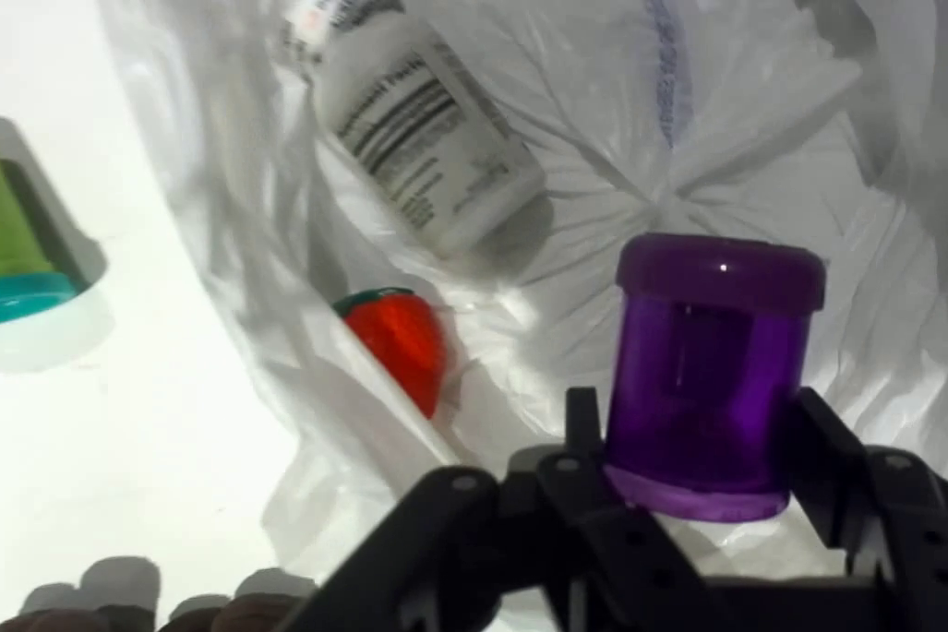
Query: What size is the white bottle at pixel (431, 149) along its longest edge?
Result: 2.7 inches
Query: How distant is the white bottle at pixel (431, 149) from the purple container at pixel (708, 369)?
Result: 4.3 inches
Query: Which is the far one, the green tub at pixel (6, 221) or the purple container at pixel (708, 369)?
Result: The green tub
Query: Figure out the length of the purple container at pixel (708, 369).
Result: 2.3 inches
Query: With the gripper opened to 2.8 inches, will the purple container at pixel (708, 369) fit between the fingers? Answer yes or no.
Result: Yes
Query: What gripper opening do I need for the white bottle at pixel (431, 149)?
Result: 1.7 inches
